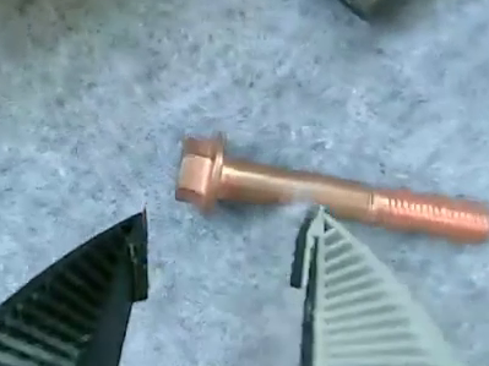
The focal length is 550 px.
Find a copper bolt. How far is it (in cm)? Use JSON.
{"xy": [322, 196], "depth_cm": 13.0}
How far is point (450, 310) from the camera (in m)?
0.138
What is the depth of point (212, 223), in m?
0.140
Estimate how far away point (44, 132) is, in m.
0.139
